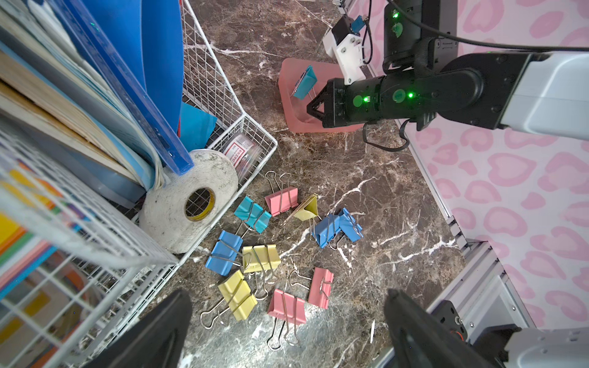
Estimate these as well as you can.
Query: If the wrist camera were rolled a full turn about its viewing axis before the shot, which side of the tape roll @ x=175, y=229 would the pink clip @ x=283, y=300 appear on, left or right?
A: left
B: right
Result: B: right
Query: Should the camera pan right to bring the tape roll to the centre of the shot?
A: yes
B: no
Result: B: no
